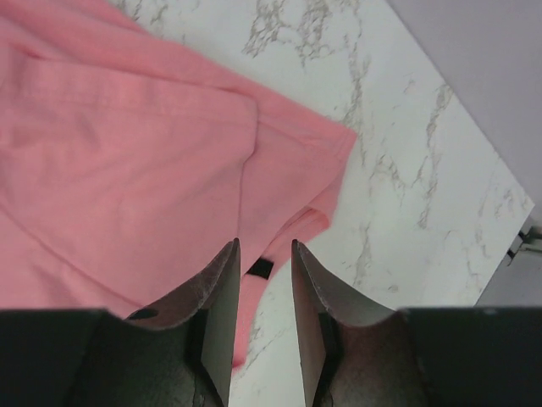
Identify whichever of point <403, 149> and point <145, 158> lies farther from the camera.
Point <403, 149>
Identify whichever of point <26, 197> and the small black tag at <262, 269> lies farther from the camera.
The small black tag at <262, 269>
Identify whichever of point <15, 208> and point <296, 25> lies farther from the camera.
Point <296, 25>
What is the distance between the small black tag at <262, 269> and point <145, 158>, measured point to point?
0.126m
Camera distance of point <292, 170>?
0.276m
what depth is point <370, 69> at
0.305m
